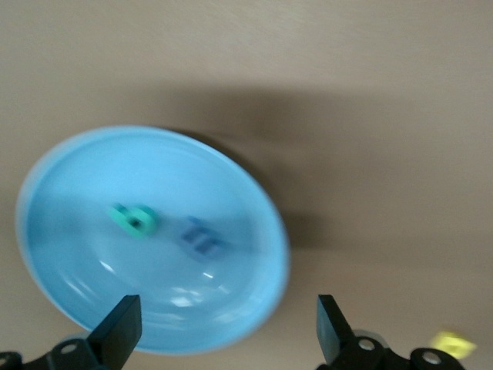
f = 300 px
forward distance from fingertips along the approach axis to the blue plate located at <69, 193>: 0.06 m
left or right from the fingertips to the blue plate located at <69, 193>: left
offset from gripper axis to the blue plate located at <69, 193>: 0.12 m left, then 0.05 m up
